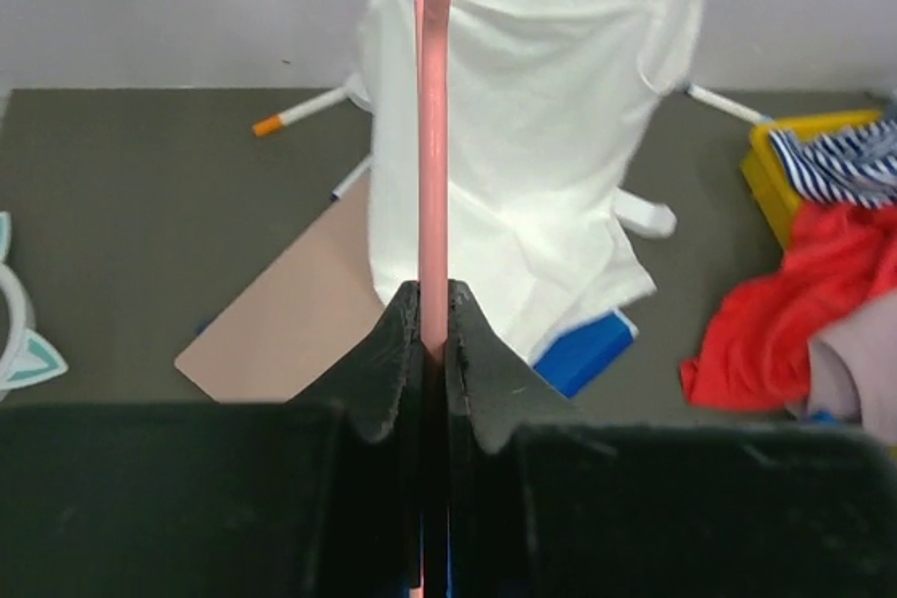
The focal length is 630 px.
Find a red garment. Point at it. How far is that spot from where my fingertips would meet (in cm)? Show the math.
Where the fingertips would meet: at (435, 296), depth ≈ 14.9 cm
Red garment: at (851, 253), depth ≈ 55.9 cm
Forward = object depth - fingertip depth = 55.9 - 14.9 = 41.0 cm
Right of the fingertips ≈ 37.5 cm
Down from the fingertips ≈ 1.5 cm
Straight-line distance = √(forward² + right² + down²) = √(41.0² + 37.5² + 1.5²) = 55.6 cm
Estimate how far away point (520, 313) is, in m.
0.545
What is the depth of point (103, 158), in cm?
63.3
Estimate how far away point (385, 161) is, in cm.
47.9
